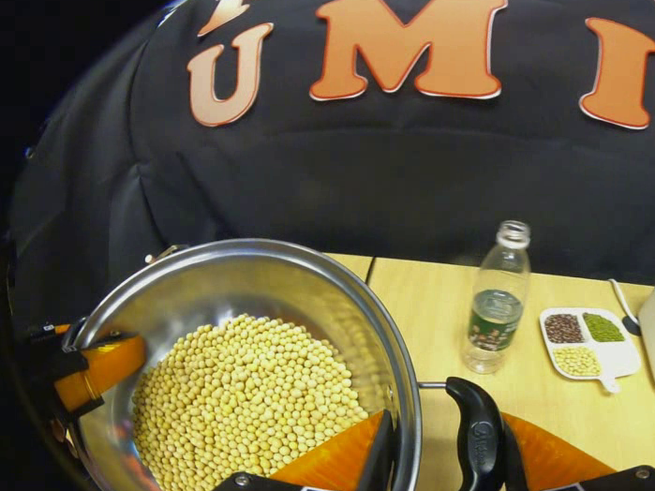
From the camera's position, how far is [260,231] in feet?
2.578

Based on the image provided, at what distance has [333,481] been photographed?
0.070m

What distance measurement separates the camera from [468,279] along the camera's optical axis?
1.571 ft

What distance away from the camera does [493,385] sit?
269 millimetres

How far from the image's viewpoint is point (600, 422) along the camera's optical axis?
0.543 feet

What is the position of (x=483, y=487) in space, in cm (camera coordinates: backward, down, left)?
(-6.4, 10.1, -4.7)

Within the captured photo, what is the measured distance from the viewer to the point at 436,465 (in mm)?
201

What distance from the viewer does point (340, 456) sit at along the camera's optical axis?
86 mm

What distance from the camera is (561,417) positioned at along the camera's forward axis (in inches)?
7.66

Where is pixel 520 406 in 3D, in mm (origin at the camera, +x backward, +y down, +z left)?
(-230, 200, -197)
